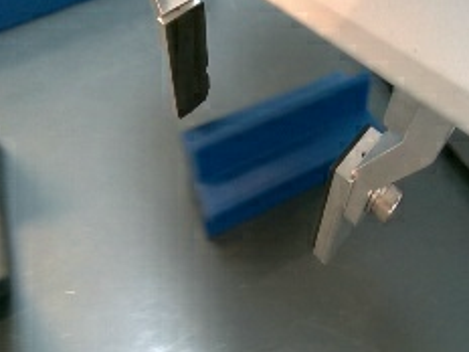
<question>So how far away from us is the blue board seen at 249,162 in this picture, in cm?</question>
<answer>About 16 cm.</answer>
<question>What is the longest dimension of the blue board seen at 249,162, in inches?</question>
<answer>It comes to about 4 in.</answer>
